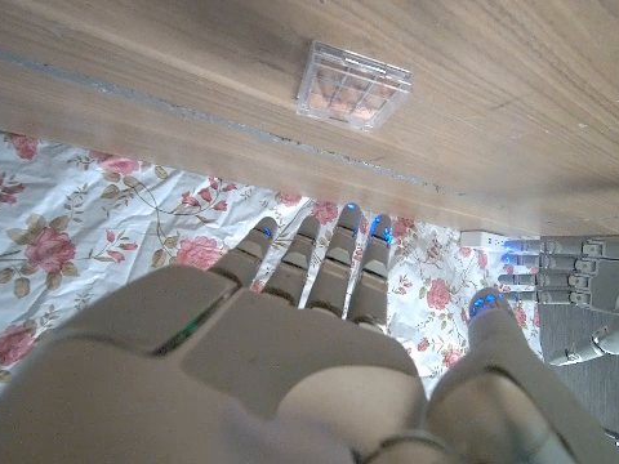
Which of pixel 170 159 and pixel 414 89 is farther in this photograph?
pixel 170 159

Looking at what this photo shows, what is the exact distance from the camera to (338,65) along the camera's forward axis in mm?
189

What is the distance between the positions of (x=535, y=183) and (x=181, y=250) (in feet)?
1.864

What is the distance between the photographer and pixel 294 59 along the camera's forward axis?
0.657 feet

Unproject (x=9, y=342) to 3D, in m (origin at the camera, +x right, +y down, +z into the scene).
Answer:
(-0.417, 0.145, 0.463)

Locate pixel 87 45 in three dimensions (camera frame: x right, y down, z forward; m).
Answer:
(-0.152, -0.119, 0.228)

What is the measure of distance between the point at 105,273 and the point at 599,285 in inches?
28.05

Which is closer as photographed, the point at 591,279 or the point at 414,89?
the point at 414,89

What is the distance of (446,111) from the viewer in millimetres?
227

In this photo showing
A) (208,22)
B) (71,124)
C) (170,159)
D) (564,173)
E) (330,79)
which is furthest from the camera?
(170,159)

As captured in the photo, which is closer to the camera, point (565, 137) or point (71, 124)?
point (565, 137)

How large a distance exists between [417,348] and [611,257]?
47.4cm

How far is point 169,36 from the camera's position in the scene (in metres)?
0.202

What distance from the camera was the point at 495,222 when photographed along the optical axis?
635 mm

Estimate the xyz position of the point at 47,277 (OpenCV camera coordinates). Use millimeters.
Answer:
(-381, 64, 480)

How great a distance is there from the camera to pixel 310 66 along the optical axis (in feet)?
0.646

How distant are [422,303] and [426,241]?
0.159 m

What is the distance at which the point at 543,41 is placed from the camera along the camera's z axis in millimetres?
147

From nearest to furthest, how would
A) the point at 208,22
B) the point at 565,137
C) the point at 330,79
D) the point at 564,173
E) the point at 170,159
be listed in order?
the point at 208,22, the point at 330,79, the point at 565,137, the point at 564,173, the point at 170,159

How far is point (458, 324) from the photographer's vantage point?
0.758 meters

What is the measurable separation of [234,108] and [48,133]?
320 millimetres

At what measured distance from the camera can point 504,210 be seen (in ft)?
1.720

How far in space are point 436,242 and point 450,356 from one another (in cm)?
29.3
